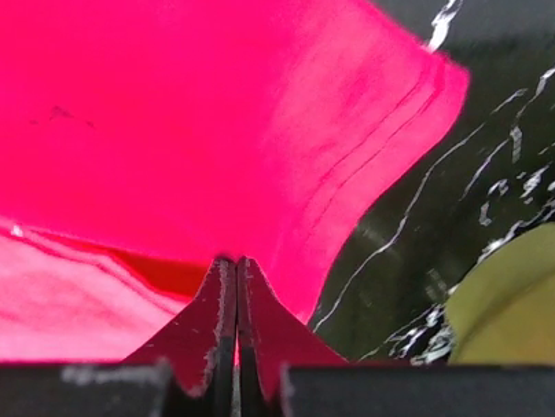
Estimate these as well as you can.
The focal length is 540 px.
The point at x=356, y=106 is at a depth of 18 centimeters.
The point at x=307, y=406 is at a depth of 3 centimeters.
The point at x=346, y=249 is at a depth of 22 centimeters.
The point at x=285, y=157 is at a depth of 18 centimeters.
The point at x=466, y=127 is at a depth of 21 centimeters.
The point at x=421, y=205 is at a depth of 22 centimeters.
